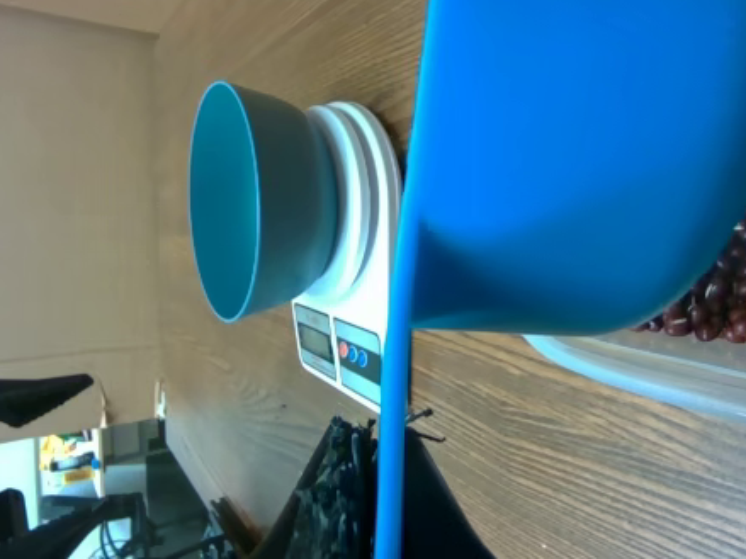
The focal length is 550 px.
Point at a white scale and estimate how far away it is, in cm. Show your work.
Pixel: (340, 311)
Edge pixels: (336, 386), (358, 105)
Apparent size = sqrt((358 - 336)**2 + (386 - 105)**2) = 282 px
Real size ~ 21.9 cm
Depth = focal length * real size / apparent size = 550 * 21.9 / 282 = 42.7 cm
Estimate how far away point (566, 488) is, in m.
0.270
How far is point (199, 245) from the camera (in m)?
0.446
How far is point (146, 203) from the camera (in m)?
1.122
